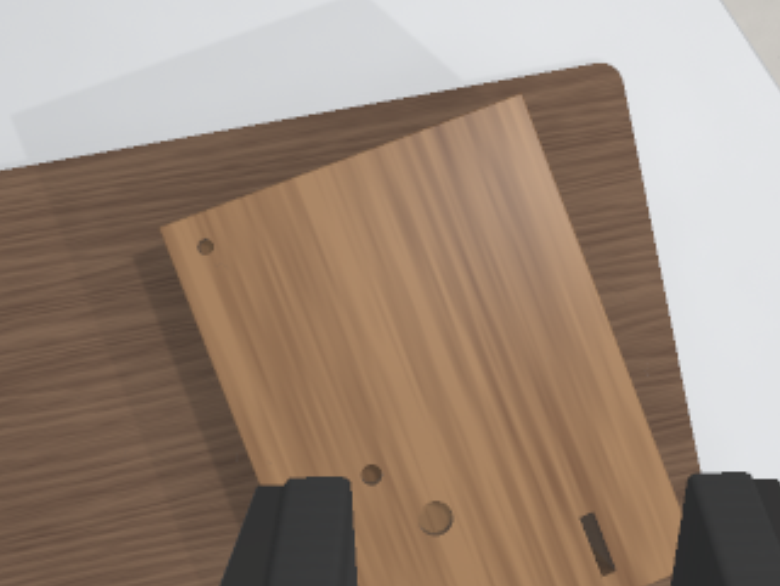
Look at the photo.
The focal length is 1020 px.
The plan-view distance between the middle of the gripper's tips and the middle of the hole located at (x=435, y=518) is 4 centimetres.
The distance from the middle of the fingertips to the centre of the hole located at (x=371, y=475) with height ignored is 3 centimetres.
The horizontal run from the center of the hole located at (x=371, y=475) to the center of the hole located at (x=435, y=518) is 3 centimetres.
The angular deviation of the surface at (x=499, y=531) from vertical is 90 degrees.
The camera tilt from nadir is 2 degrees.
